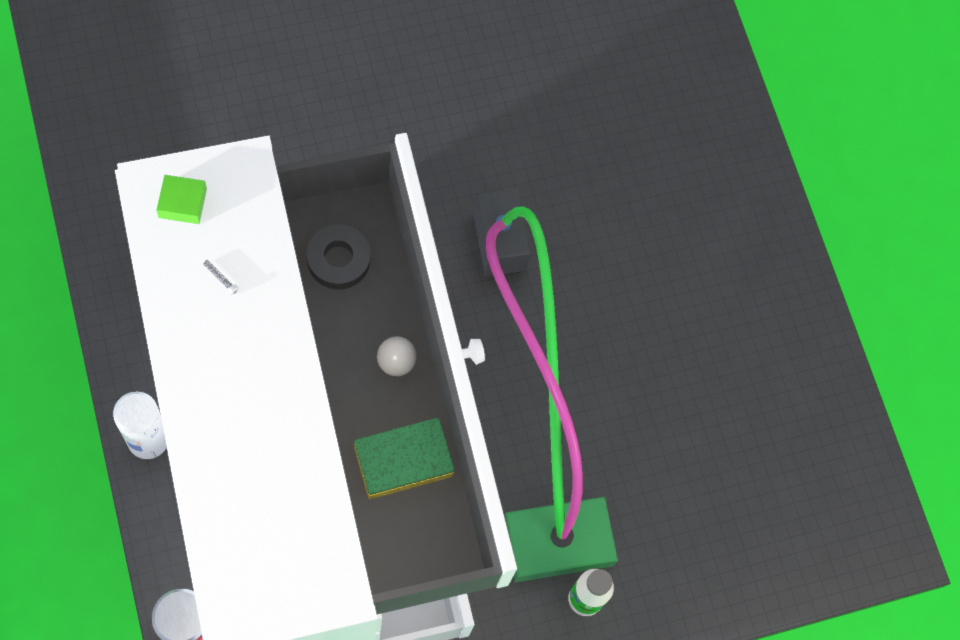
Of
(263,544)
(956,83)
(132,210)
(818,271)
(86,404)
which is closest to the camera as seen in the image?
(263,544)

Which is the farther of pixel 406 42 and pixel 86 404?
pixel 86 404

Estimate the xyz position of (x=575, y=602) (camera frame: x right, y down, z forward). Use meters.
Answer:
(0.120, 0.354, 1.975)

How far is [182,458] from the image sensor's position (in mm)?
1556

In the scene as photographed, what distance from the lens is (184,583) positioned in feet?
6.517

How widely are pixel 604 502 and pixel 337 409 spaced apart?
0.467m

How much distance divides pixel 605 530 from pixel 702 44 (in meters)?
0.749

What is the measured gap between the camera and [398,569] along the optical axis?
5.409 feet

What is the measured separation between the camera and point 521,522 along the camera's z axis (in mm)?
2002

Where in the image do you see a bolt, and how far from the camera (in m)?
[221,278], 1.611 m

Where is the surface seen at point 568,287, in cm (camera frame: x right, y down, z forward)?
(12.1, -4.4, 215.8)

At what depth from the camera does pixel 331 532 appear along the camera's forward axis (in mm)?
1543

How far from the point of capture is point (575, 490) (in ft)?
6.287

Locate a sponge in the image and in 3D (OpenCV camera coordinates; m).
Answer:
(404, 458), at (-0.079, 0.146, 1.661)

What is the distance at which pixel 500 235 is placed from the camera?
2.105 m

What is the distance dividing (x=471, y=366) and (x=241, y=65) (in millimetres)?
547

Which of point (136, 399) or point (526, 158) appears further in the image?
point (526, 158)

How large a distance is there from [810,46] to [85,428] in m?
1.534

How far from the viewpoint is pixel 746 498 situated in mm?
2078
